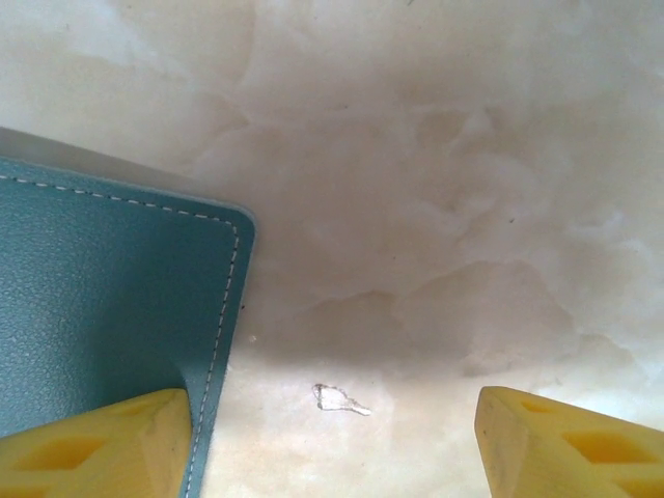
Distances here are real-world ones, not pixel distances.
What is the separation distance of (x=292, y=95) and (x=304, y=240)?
0.028m

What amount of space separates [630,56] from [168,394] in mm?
117

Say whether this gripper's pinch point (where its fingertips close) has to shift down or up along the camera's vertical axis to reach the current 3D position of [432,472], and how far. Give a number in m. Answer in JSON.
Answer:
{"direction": "down", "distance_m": 0.026}

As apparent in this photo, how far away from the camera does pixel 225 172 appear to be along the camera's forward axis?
7.9 centimetres

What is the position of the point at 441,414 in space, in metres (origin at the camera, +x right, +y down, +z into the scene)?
(0.028, 0.042, 0.106)

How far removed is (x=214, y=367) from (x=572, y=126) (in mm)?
93

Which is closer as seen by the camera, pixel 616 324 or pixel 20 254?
pixel 20 254

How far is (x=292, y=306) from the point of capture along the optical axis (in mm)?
90

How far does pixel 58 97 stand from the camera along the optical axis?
7.1 centimetres

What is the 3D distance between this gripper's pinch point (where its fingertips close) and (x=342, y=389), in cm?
0.7

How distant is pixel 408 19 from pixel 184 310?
0.235ft

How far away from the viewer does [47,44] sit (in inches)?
2.68

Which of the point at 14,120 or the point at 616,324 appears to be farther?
the point at 616,324

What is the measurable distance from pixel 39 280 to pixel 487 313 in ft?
0.315

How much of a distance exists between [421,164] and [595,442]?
2.35 inches

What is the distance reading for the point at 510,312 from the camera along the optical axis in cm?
9.8

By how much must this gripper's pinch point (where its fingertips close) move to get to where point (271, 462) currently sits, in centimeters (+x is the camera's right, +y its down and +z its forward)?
(-1.6, 1.8, 1.1)

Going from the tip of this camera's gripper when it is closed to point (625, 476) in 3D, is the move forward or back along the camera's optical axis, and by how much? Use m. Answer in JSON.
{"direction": "back", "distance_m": 0.036}

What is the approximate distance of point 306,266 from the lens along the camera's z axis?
87 millimetres

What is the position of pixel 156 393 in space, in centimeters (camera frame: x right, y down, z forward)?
(-3.7, 3.0, 8.6)

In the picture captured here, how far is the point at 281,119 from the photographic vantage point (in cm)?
7.7

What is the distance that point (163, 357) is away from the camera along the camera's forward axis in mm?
88

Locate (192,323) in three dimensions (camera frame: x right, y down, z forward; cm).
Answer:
(-3.0, 1.5, 8.7)

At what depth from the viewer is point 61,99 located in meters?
0.071

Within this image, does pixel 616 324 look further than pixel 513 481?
Yes
